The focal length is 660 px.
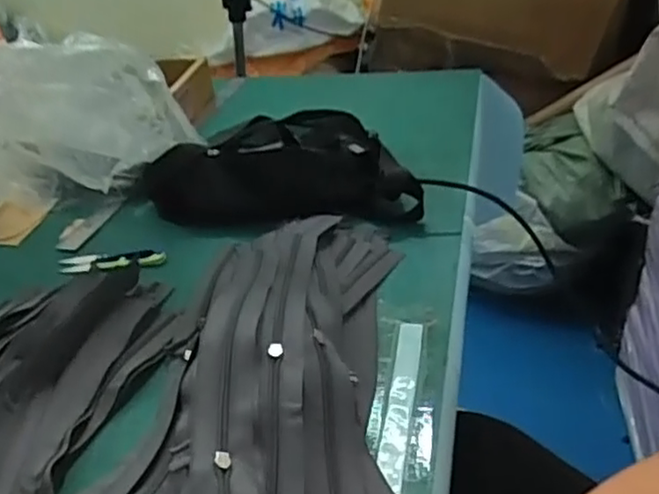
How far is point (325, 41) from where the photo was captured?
190.5 centimetres

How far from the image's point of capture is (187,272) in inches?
26.53

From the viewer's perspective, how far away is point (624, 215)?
4.880 feet

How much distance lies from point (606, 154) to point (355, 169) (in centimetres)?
93.2

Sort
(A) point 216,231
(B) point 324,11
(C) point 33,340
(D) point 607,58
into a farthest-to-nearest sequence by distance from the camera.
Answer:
(B) point 324,11
(D) point 607,58
(A) point 216,231
(C) point 33,340

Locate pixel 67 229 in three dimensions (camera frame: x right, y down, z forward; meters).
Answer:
(-0.320, -0.021, 0.787)

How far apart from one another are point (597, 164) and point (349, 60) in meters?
0.854

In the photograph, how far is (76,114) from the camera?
2.239ft

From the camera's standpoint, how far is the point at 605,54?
158.8 cm

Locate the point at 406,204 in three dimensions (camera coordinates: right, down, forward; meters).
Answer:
(0.082, -0.046, 0.724)

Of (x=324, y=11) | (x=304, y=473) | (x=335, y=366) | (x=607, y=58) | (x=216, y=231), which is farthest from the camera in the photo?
(x=324, y=11)

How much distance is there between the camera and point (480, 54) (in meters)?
1.821

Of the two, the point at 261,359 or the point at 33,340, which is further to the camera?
the point at 33,340

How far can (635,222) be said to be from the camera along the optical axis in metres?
1.507

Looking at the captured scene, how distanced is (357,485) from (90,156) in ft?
1.507

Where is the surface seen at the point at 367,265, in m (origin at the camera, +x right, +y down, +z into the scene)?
(0.035, 0.019, 0.645)

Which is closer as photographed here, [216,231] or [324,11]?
[216,231]

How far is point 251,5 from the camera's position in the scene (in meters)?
1.695

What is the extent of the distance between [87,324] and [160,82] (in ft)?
0.882

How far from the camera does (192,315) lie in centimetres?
62.3

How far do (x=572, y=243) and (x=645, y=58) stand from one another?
0.422 metres

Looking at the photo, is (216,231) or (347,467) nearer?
(347,467)

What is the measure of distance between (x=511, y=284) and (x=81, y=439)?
1.282 meters
